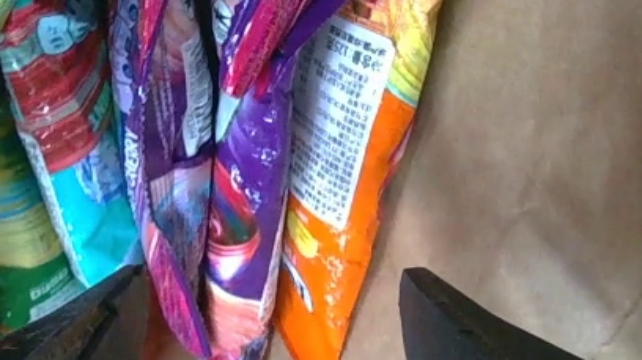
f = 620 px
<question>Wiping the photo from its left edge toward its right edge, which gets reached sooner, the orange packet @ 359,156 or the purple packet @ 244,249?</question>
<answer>the purple packet</answer>
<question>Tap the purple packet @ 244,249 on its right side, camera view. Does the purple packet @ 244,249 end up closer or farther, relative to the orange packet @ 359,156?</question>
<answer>farther</answer>
